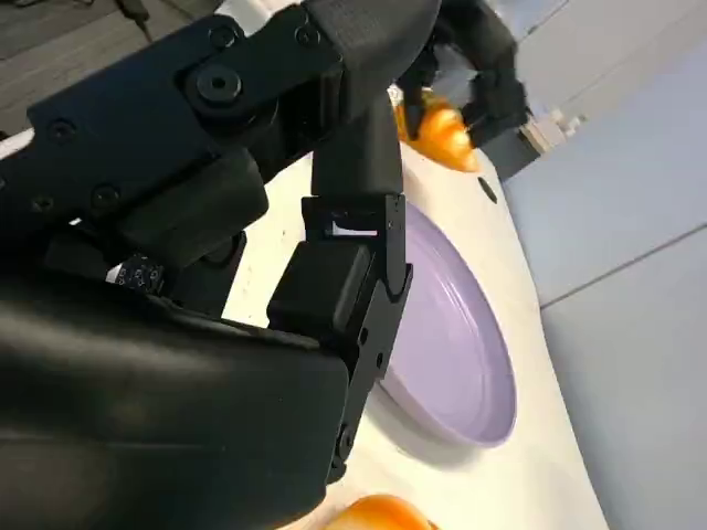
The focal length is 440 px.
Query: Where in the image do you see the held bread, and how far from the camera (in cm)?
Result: (442,131), 37.4 centimeters
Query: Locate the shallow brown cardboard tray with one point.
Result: I can't see the shallow brown cardboard tray here.
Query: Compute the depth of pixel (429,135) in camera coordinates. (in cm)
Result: 37.7 centimeters
